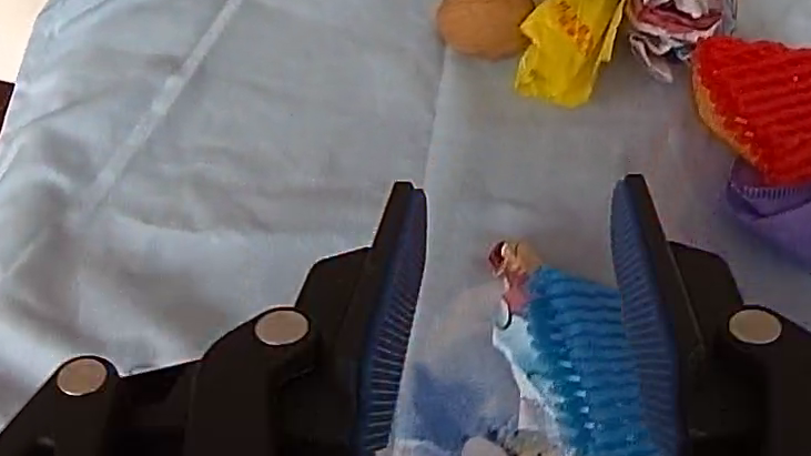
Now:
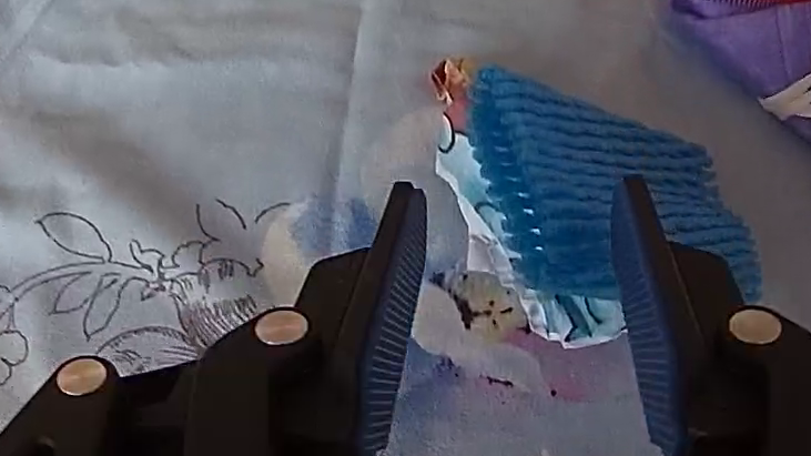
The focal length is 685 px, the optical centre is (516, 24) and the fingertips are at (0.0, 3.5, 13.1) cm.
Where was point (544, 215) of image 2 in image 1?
[591, 393]
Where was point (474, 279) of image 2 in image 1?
[524, 435]
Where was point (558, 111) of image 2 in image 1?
[607, 303]
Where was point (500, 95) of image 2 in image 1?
[556, 294]
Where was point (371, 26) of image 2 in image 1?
[432, 204]
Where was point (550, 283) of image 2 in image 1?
[596, 453]
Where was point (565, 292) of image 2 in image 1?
out of view
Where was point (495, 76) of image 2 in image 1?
[552, 275]
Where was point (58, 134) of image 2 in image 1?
[143, 293]
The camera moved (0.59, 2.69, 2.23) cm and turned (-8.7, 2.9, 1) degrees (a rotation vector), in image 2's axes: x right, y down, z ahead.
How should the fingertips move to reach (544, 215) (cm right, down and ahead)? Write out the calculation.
Match in image 1: (591, 393)
Lens distortion: too large to triangulate
Estimated depth ≈ 13.2 cm
Right of the camera = (x - centre x) × depth / focal length = (544 - 516) × 13.2 / 685 = 0.5 cm
Down from the camera = (y - centre y) × depth / focal length = (215 - 24) × 13.2 / 685 = 3.7 cm
Offset = (right, down, depth) - fingertips = (0.5, 3.7, 13.2) - (0.0, 3.5, 13.1) = (0.5, 0.2, 0.1) cm
Between the fingers? yes
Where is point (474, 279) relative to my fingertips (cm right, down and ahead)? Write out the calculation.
Match in image 1: (524, 435)
Lens distortion: too large to triangulate
Estimated depth ≈ 17.1 cm
Right of the camera ≈ -1.1 cm
Down from the camera ≈ 6.7 cm
Offset = (right, down, depth) - fingertips = (-1.1, 6.7, 17.1) - (0.0, 3.5, 13.1) = (-1.1, 3.2, 4.0) cm
Between the fingers? no
